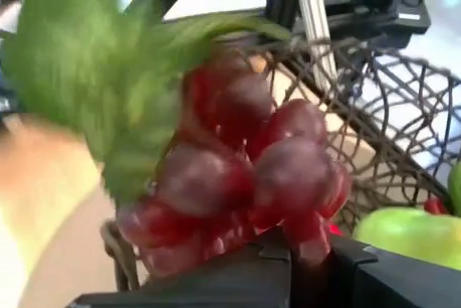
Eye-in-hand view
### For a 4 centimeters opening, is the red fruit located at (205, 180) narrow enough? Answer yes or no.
Yes.

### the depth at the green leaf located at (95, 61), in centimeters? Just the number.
8.6

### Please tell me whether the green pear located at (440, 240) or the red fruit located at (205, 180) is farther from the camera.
green pear

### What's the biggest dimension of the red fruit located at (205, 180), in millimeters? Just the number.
25

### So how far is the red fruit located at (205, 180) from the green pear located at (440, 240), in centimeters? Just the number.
16.3

